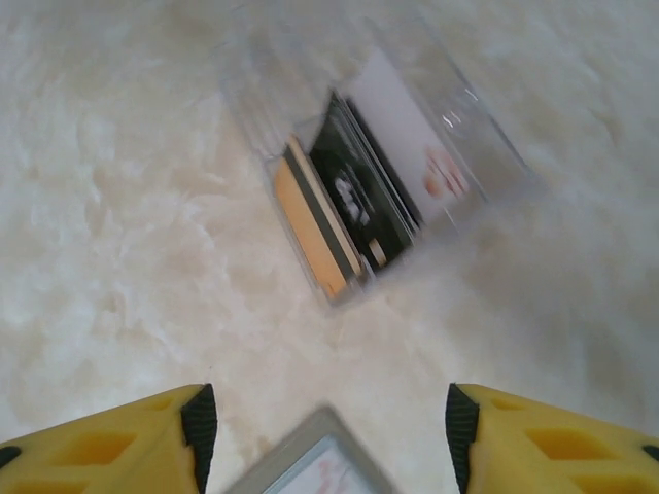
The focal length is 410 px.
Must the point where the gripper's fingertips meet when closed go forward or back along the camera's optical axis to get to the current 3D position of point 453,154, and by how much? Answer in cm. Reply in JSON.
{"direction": "forward", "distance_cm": 8.0}

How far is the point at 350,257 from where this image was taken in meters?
0.204

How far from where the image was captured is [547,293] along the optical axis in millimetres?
246

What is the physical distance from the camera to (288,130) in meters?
0.290

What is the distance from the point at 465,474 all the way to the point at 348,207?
15.6 centimetres

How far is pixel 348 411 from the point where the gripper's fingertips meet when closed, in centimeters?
15.2

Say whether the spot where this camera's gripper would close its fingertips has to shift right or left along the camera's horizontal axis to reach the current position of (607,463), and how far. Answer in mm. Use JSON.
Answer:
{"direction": "right", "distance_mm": 40}

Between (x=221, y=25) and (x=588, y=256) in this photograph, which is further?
(x=221, y=25)

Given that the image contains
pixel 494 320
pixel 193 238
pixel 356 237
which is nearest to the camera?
pixel 356 237

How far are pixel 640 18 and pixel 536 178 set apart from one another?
160 millimetres

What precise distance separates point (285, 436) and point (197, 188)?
0.172 metres

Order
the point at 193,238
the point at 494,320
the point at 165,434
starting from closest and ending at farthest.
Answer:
the point at 165,434 < the point at 494,320 < the point at 193,238

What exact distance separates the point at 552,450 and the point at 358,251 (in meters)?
0.156

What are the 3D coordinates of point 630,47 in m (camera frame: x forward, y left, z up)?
(0.293, -0.220, 0.149)

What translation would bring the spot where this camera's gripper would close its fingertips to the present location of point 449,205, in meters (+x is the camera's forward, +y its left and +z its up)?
(0.085, -0.052, 0.056)

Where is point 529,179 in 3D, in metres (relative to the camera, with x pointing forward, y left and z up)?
(0.268, -0.133, 0.048)

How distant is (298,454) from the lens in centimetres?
22.8

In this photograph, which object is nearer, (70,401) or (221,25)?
(70,401)

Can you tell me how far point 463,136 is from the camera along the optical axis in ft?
0.919

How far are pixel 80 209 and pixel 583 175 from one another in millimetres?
344

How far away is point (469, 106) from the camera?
287 mm

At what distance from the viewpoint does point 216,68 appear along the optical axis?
1.018ft

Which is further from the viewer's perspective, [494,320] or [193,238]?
[193,238]

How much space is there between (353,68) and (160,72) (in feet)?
0.493

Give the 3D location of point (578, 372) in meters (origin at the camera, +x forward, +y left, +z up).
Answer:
(0.232, -0.144, -0.070)

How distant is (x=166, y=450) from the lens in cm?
6.8

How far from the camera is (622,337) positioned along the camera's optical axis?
0.775ft
